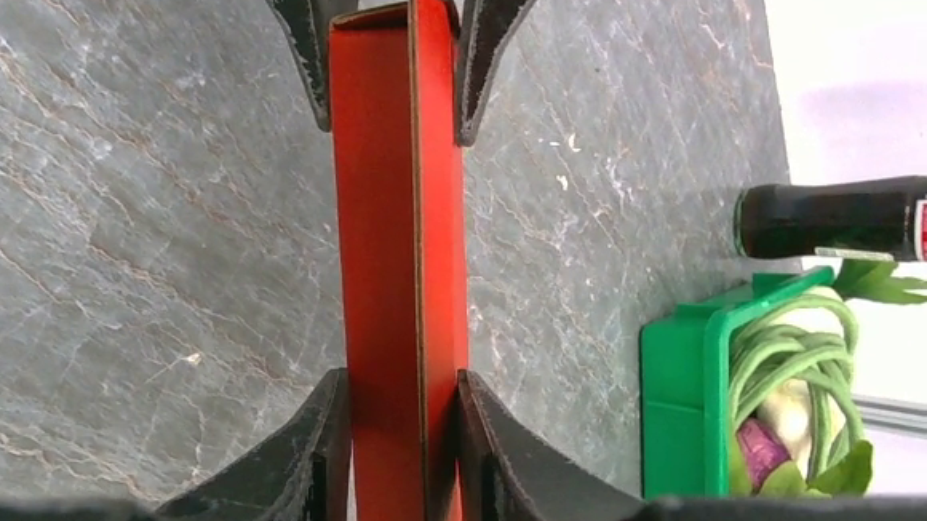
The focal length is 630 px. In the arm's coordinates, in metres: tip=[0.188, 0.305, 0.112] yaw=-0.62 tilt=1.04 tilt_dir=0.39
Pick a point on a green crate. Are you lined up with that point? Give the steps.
Green crate: at (683, 347)
Going straight down, the gripper lands at: (217, 350)
Error right in the image ≈ 0.302 m
Error up in the image ≈ -0.023 m
Image right, in the arm's axes = (cos(yaw), sin(yaw)) = (cos(-0.62), sin(-0.62)) = (0.814, -0.581)
Image up, in the arm's axes = (-sin(yaw), cos(yaw)) = (0.581, 0.814)
Move = error right * image right + error up * image up = 0.302 * (0.814, -0.581) + (-0.023) * (0.581, 0.814) = (0.232, -0.194) m
Target = tip + move = (0.188, 0.305) + (0.232, -0.194) = (0.420, 0.111) m
Distance to move = sqrt(0.232^2 + (-0.194)^2) = 0.302 m
Lined up (within 0.02 m)? 0.302 >= 0.02, so no
